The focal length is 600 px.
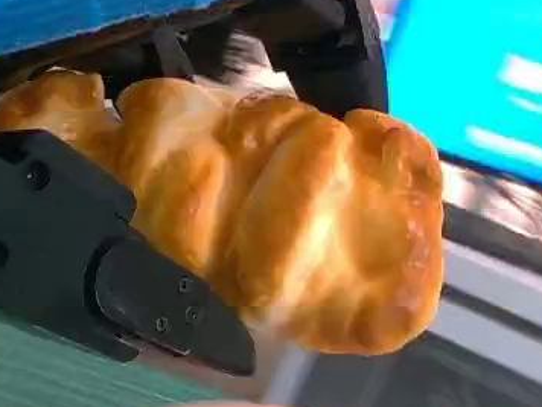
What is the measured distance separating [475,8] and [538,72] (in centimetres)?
14.5

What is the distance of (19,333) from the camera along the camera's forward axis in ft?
1.355

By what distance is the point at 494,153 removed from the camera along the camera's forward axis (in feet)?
3.229

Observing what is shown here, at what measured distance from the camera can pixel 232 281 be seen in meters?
0.124

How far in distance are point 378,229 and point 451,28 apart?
0.892 m

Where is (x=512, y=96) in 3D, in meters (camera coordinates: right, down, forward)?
(0.391, -0.173, 0.957)

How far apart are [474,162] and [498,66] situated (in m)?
0.161

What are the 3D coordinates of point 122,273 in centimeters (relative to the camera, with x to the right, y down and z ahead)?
(-2.4, 1.1, 9.7)

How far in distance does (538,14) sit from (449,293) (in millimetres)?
459

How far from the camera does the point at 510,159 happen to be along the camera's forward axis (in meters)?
0.986

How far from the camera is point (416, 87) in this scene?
3.165ft

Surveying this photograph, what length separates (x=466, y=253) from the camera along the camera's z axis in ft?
3.046

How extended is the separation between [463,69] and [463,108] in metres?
0.064

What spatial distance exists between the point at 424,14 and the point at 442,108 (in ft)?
0.508

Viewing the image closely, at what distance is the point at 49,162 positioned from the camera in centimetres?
8.4

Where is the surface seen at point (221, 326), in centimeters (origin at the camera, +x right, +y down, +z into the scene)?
(-1.0, 2.5, 12.5)

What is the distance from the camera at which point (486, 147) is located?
98.2 centimetres

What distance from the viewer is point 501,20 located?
36.51 inches
